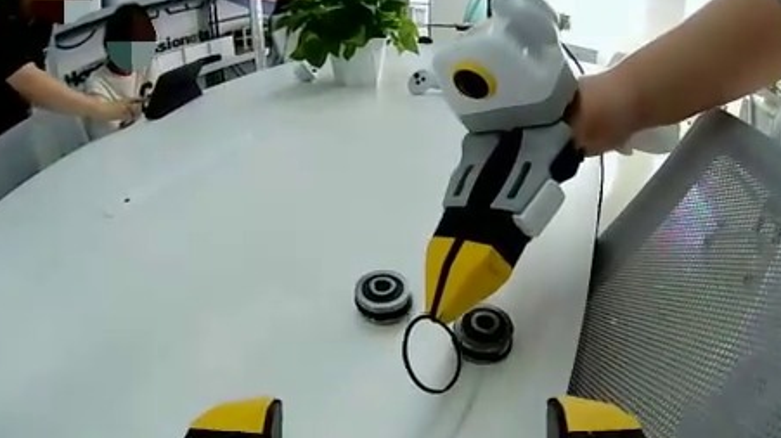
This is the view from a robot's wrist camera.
Query: In standard pixel coordinates, does the laptop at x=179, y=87 have a larger x-coordinate than the potted plant?
[1] no
[2] yes
Result: 1
Query: If this photo were rotated 90 degrees clockwise, would the laptop be below or above the potted plant?
[1] below
[2] above
Result: 2
